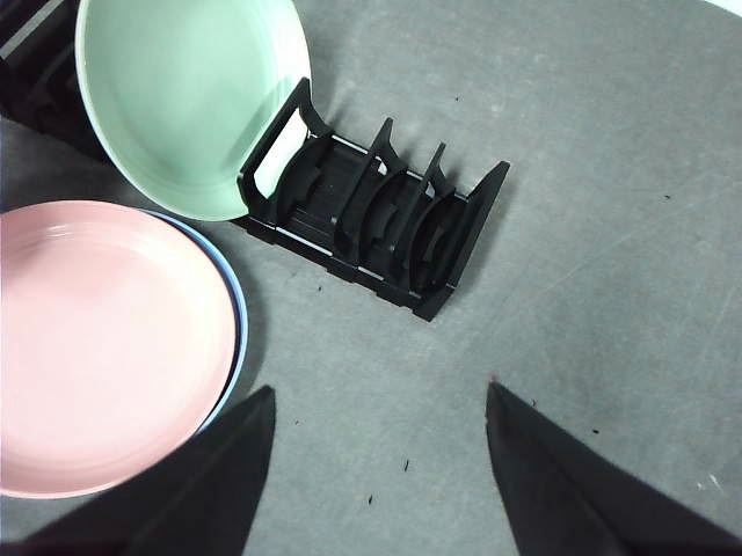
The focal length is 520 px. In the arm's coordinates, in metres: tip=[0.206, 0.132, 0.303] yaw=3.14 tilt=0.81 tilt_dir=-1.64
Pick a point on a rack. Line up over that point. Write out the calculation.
Rack: at (371, 213)
Spot straight below the gripper: (350, 480)
Offset right in the image ~ 0.010 m
Offset up in the image ~ 0.206 m
Image right, in the arm's axes = (cos(yaw), sin(yaw)) = (cos(3.14), sin(3.14)) = (-1.000, 0.002)
Image up, in the arm's axes = (-sin(yaw), cos(yaw)) = (-0.002, -1.000)
Move = offset right * image right + offset up * image up = 0.010 * (-1.000, 0.002) + 0.206 * (-0.002, -1.000) = (-0.010, -0.206) m
Target = tip + move = (0.206, 0.132) + (-0.010, -0.206) = (0.196, -0.074) m
Length of the move = sqrt((-0.010)**2 + (-0.206)**2) = 0.206 m
Lined up before the move (within 0.02 m)? 0.206 >= 0.02, so no
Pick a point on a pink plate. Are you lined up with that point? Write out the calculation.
Pink plate: at (106, 341)
Spot straight below the gripper: (350, 480)
Offset right in the image ~ -0.182 m
Offset up in the image ~ 0.091 m
Image right, in the arm's axes = (cos(yaw), sin(yaw)) = (cos(3.14), sin(3.14)) = (-1.000, 0.002)
Image up, in the arm's axes = (-sin(yaw), cos(yaw)) = (-0.002, -1.000)
Move = offset right * image right + offset up * image up = -0.182 * (-1.000, 0.002) + 0.091 * (-0.002, -1.000) = (0.182, -0.091) m
Target = tip + move = (0.206, 0.132) + (0.182, -0.091) = (0.388, 0.041) m
Length of the move = sqrt(0.182**2 + (-0.091)**2) = 0.203 m
Lined up (within 0.02 m)? 0.203 >= 0.02, so no
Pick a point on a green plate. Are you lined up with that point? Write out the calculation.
Green plate: at (191, 97)
Spot straight below the gripper: (350, 480)
Offset right in the image ~ -0.128 m
Offset up in the image ~ 0.258 m
Image right, in the arm's axes = (cos(yaw), sin(yaw)) = (cos(3.14), sin(3.14)) = (-1.000, 0.002)
Image up, in the arm's axes = (-sin(yaw), cos(yaw)) = (-0.002, -1.000)
Move = offset right * image right + offset up * image up = -0.128 * (-1.000, 0.002) + 0.258 * (-0.002, -1.000) = (0.127, -0.258) m
Target = tip + move = (0.206, 0.132) + (0.127, -0.258) = (0.333, -0.126) m
Length of the move = sqrt(0.127**2 + (-0.258)**2) = 0.288 m
Lined up (within 0.02 m)? 0.288 >= 0.02, so no
